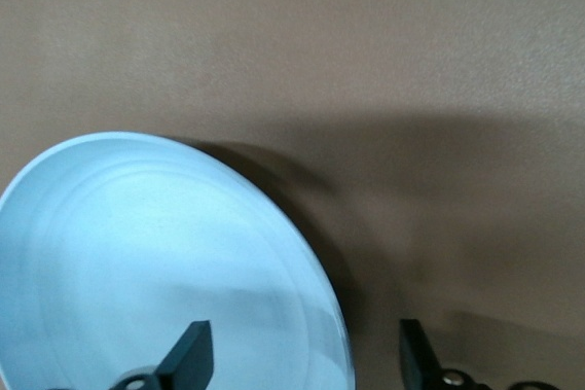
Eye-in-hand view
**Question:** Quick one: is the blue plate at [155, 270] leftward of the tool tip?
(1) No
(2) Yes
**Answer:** (2)

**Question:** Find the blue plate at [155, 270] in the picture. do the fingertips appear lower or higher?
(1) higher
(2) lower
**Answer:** (2)

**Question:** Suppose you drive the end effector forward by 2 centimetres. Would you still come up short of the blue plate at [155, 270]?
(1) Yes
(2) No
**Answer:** (1)

